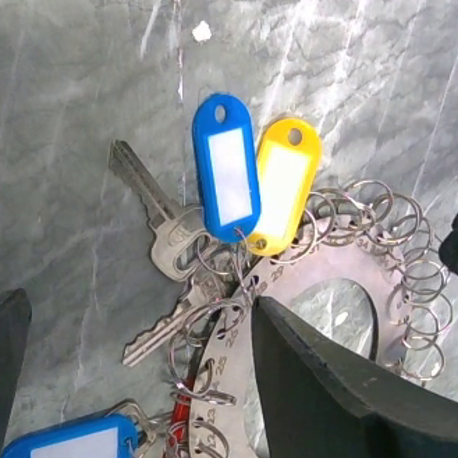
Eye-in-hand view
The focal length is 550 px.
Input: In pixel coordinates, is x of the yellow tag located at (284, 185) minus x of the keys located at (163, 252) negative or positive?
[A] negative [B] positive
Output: [B]
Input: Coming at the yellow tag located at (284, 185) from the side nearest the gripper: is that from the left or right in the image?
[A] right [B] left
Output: [B]
